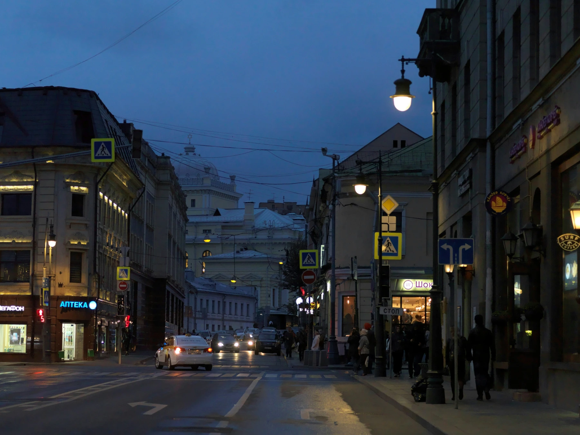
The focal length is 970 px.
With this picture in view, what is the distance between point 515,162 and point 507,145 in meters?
0.86

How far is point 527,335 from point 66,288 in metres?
34.7

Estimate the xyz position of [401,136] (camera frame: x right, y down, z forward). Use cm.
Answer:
(753, -551, 6630)

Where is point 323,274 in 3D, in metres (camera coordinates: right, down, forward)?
(2.37, 3.98, 68.34)

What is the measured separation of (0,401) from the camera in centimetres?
1872

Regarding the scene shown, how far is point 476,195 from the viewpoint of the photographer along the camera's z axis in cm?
2597

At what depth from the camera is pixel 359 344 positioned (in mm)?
36982

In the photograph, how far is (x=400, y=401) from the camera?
20.0m

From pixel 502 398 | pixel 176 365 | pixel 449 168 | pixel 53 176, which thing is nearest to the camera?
pixel 502 398

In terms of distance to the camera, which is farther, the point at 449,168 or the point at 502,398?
the point at 449,168

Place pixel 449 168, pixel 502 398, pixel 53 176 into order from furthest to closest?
pixel 53 176, pixel 449 168, pixel 502 398

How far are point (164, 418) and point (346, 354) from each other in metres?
31.1

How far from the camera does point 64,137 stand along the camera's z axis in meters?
52.7

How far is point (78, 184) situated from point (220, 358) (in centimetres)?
1318

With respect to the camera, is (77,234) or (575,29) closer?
(575,29)

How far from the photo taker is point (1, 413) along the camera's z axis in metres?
15.7

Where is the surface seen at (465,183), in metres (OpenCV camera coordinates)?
(4.92, -0.97, 27.55)

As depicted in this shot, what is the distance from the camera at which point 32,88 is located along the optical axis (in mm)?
54296

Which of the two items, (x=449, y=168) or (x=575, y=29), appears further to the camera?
(x=449, y=168)

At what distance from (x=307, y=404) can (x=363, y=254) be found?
120ft

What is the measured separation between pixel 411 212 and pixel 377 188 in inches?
91.2

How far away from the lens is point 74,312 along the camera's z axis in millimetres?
51850

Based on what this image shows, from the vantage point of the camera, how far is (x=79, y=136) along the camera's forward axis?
53.8m
